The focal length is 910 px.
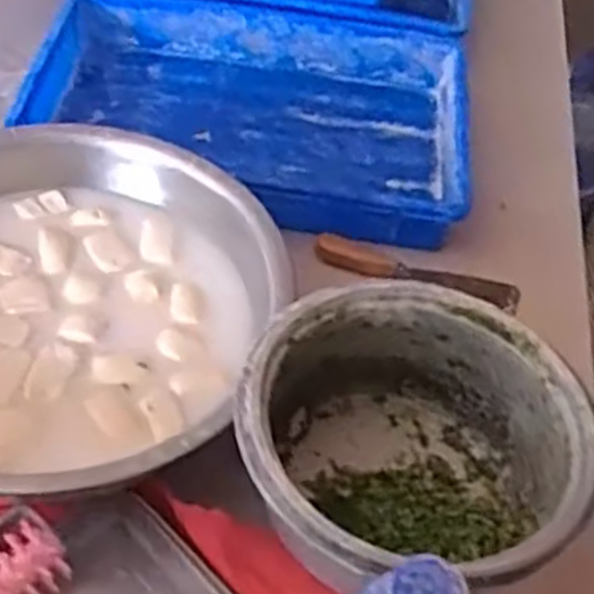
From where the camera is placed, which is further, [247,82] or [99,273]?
[247,82]

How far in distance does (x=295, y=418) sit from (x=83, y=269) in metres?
0.232

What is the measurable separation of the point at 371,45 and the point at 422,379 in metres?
0.513

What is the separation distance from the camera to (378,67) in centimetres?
114.8

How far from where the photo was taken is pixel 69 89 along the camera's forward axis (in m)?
1.076

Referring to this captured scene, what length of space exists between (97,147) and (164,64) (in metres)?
0.341

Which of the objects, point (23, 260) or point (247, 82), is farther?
point (247, 82)

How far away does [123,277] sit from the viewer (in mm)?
806

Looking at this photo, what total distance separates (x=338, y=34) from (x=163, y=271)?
18.78 inches

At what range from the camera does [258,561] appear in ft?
2.231

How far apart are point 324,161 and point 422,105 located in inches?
6.46

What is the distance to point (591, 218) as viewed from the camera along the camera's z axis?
6.461ft

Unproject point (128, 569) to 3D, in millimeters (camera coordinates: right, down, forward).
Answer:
(-129, 208, 676)

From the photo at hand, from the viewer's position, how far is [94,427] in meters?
0.697

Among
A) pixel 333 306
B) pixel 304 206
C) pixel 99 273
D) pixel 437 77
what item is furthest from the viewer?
pixel 437 77

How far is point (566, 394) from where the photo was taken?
0.693m

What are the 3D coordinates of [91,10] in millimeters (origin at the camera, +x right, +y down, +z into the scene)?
(-249, -346, 1117)

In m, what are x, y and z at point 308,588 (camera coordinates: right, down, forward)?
(0.009, 0.220, 0.676)

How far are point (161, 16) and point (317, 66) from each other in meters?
0.200

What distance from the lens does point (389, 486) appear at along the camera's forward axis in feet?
2.385

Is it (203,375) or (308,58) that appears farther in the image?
(308,58)

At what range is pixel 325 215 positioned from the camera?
94.8 centimetres

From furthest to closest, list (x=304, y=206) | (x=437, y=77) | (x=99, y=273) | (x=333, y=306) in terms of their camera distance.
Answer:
(x=437, y=77), (x=304, y=206), (x=99, y=273), (x=333, y=306)
